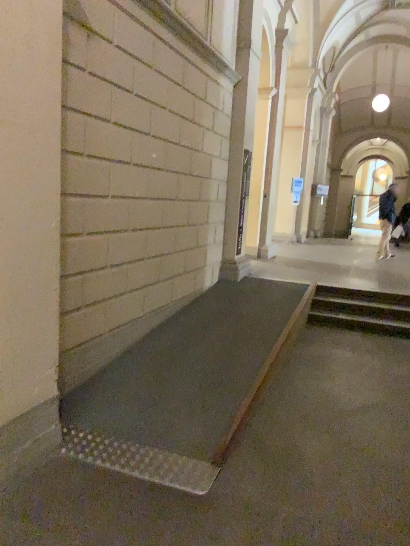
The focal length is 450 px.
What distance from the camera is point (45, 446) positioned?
8.44 ft

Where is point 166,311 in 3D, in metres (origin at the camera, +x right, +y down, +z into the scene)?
(-0.42, 0.43, 4.89)

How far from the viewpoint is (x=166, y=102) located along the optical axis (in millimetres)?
4348

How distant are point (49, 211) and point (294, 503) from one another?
1.99 metres

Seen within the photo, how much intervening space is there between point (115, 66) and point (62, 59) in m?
0.76

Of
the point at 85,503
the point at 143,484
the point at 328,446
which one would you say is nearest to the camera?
the point at 85,503

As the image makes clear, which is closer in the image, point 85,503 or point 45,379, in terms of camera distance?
point 85,503

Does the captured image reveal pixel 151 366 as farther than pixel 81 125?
Yes

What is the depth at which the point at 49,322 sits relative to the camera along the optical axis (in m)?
2.55

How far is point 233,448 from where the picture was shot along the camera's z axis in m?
2.81

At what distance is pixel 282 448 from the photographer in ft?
9.37

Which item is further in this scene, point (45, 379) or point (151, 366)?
point (151, 366)

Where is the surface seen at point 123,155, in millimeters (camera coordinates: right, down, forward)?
(-665, -939, 3688)

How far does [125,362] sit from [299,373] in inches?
60.6

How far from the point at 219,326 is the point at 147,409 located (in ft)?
5.53

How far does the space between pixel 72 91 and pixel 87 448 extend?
2.27 m

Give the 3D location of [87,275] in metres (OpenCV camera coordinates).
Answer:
(-0.88, 0.03, 3.40)

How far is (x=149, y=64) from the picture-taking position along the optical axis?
3961 mm

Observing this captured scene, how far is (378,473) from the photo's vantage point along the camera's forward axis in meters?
2.65

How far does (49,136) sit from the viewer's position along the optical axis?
2354 mm

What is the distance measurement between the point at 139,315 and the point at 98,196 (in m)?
1.32

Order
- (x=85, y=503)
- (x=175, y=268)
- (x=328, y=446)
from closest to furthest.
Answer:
(x=85, y=503)
(x=328, y=446)
(x=175, y=268)

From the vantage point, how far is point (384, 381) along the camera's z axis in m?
4.03
